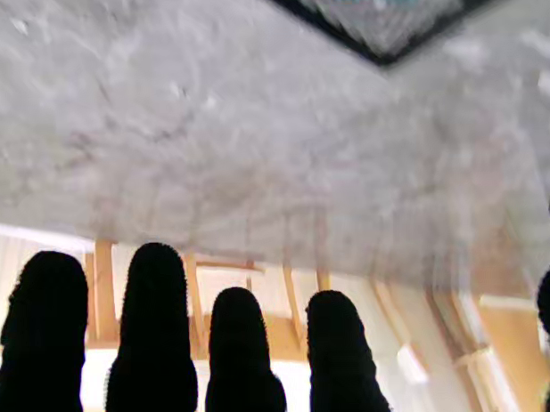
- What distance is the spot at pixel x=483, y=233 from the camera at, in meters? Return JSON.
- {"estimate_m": 0.514}
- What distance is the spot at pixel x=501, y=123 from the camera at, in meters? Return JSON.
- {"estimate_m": 0.325}
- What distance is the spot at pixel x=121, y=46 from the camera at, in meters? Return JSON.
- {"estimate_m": 0.247}
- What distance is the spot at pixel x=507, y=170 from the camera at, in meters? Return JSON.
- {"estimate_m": 0.386}
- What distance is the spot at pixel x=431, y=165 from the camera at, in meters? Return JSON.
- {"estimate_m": 0.375}
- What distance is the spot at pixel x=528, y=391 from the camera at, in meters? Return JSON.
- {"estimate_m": 0.719}
